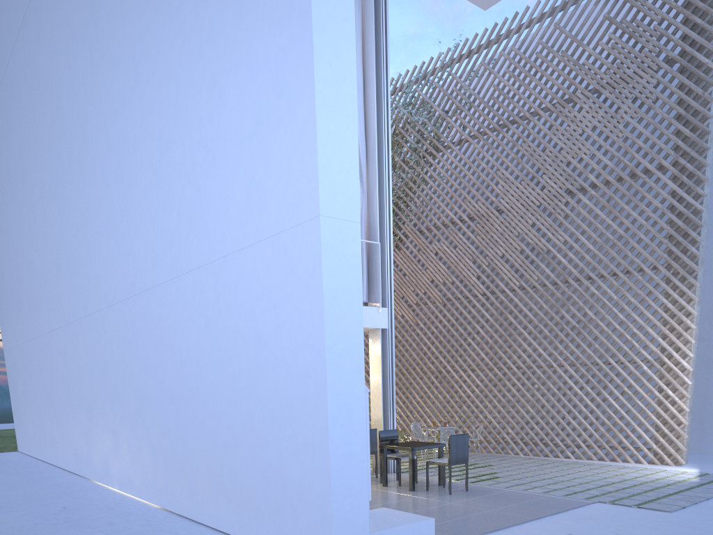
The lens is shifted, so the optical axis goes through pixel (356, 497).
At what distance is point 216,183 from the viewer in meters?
2.65

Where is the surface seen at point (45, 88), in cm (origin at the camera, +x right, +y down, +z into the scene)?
(-248, -326, 457)

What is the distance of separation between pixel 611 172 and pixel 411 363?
2753 mm

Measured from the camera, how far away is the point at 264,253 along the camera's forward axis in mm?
2417

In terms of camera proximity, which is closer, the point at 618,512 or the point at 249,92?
the point at 249,92

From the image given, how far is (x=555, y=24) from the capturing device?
200 inches

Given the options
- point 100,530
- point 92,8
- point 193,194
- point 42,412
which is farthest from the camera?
point 42,412

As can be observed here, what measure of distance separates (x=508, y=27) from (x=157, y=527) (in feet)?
18.8

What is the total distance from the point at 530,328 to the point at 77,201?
4118 mm

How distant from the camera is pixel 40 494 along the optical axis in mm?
4594

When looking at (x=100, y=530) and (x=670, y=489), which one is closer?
(x=100, y=530)

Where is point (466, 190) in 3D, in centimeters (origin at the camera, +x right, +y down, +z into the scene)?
(143, -401, 747)

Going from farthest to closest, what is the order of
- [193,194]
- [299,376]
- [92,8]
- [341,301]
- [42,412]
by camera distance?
[42,412] > [92,8] > [193,194] > [299,376] > [341,301]

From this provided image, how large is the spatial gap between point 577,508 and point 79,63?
4404 mm

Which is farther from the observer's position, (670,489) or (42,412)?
(42,412)

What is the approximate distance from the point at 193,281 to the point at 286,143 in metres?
1.02

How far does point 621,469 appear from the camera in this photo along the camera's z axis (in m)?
4.86

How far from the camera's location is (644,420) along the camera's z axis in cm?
510

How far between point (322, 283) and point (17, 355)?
6558mm

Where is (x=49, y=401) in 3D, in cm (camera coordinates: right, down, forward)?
(-329, -103, 613)

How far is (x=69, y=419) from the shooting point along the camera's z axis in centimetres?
551

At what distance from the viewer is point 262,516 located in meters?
2.77

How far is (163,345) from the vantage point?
343cm
